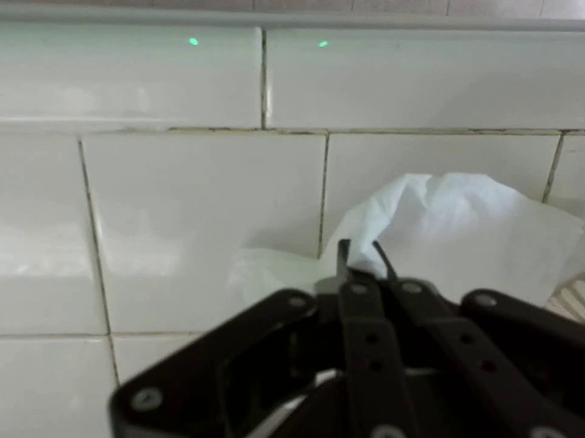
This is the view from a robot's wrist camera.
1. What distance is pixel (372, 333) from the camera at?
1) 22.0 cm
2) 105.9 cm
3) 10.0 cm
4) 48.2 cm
3) 10.0 cm
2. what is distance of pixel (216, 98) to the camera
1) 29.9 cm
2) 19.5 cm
2) 19.5 cm
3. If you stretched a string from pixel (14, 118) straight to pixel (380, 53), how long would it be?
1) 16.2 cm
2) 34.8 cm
1) 16.2 cm
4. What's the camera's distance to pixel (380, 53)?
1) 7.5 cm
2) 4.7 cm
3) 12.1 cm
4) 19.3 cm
4) 19.3 cm
